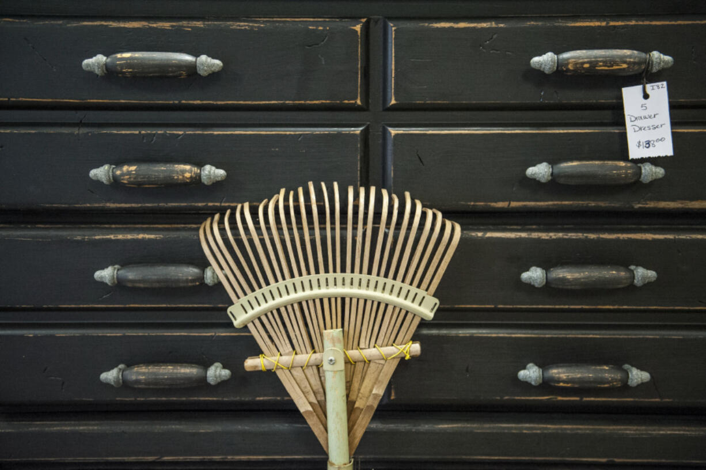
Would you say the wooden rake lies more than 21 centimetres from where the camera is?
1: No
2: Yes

2

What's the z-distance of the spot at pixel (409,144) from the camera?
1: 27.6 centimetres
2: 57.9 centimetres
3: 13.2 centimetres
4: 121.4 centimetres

2

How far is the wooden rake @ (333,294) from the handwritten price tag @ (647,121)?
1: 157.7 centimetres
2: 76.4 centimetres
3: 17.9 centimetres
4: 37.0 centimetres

4

